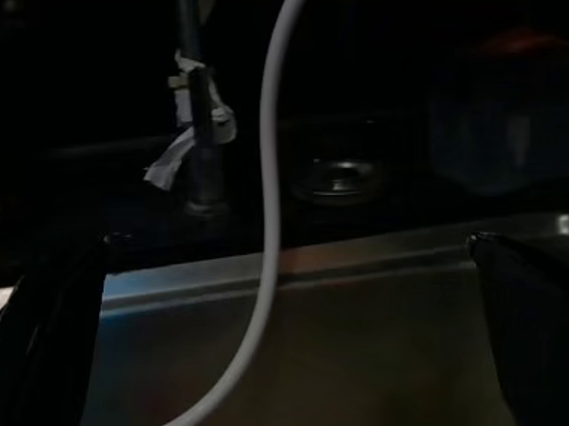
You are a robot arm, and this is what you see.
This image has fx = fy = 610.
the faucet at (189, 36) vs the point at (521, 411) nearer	point at (521, 411)
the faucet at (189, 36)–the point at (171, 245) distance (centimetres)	14
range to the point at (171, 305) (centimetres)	40
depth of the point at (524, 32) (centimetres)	45
